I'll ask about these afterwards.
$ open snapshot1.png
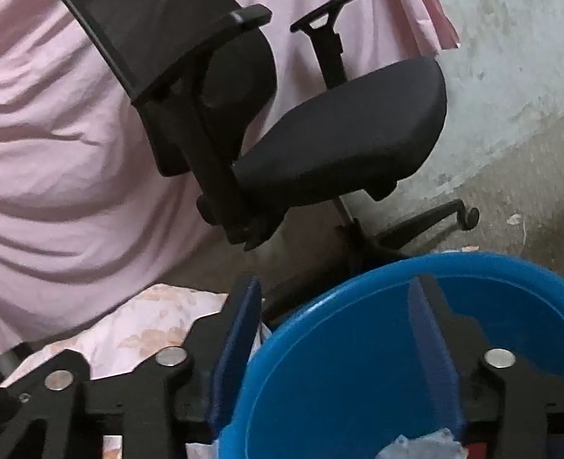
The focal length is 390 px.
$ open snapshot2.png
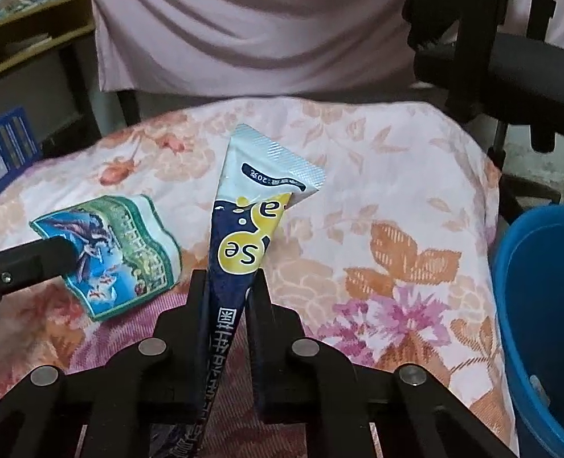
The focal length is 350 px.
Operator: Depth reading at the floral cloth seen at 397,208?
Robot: 8.5in
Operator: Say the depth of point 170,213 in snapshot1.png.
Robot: 42.2in
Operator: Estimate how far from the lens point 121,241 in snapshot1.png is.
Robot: 42.0in
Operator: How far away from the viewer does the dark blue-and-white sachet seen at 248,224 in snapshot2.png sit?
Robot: 4.6in
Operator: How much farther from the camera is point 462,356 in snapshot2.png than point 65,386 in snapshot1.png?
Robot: 2.7in
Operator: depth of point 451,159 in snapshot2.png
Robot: 9.6in
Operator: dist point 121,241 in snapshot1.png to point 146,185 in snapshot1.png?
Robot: 7.1in
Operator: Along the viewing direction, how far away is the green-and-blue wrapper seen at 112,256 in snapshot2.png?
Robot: 6.5in
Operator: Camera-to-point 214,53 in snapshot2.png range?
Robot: 38.7in
